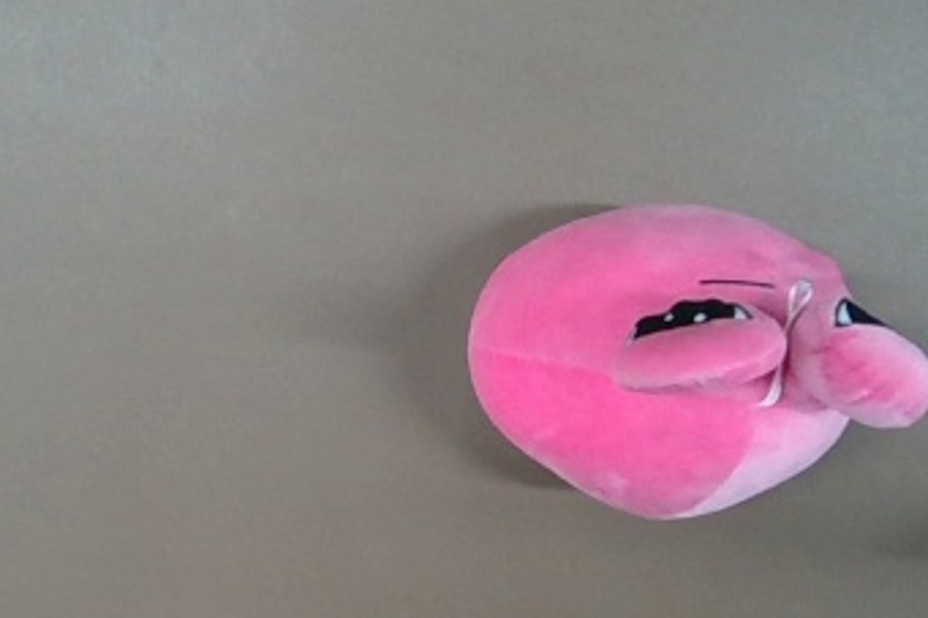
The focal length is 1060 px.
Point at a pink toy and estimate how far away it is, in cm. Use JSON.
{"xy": [673, 352], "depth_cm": 40.4}
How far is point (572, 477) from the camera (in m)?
0.511
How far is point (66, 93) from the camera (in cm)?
57.2
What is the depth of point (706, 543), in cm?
59.6
